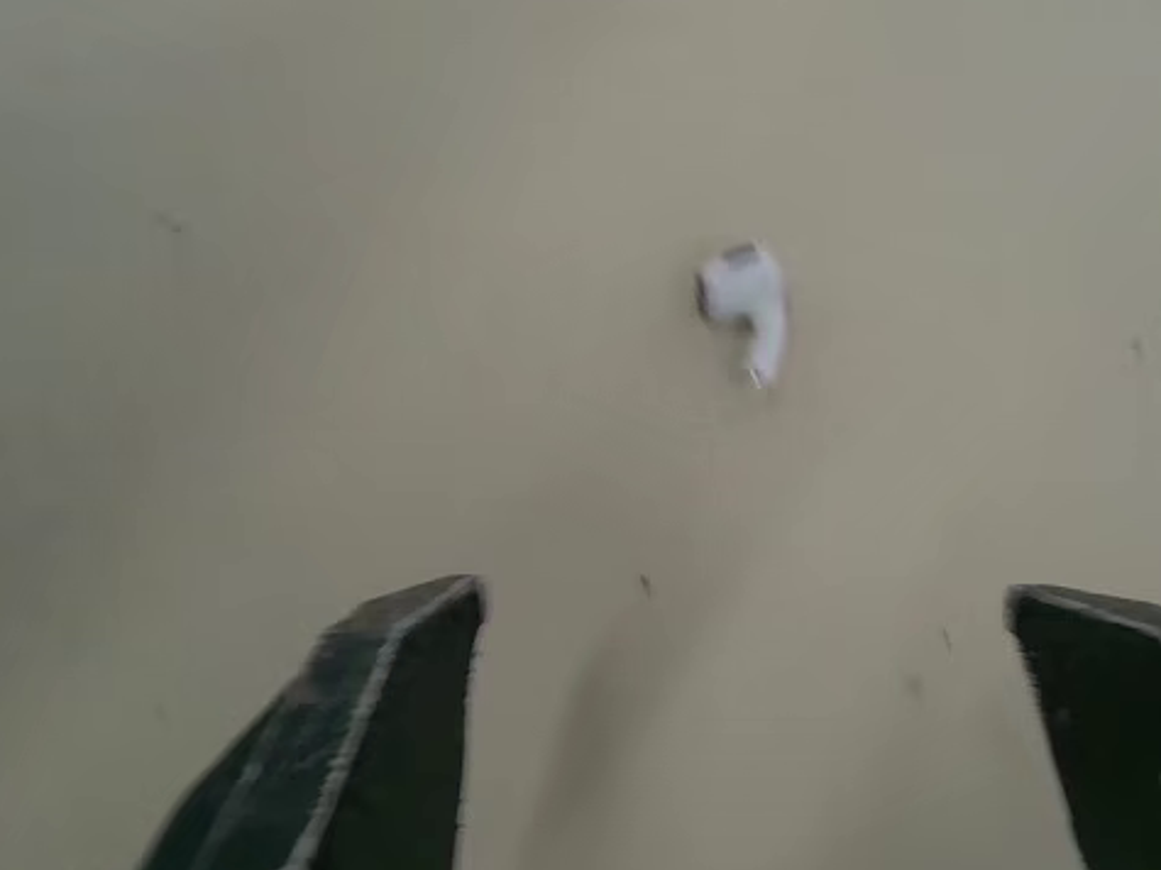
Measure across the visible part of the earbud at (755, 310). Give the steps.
Physical size ~ 2.1 cm
Endpoints: (718, 258), (784, 349)
Size in pixels = sqrt((784 - 718)**2 + (349 - 258)**2) = 112 px
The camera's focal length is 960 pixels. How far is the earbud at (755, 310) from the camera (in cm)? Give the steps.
Depth = focal length * physical size / size in pixels = 960 * 2.1 / 112 = 18.0 cm
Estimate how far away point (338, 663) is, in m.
0.07
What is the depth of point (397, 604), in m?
0.09
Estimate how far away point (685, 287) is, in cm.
17.7
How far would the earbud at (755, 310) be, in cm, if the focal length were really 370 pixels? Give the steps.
Depth = focal length * physical size / size in pixels = 370 * 2.1 / 112 = 6.9 cm
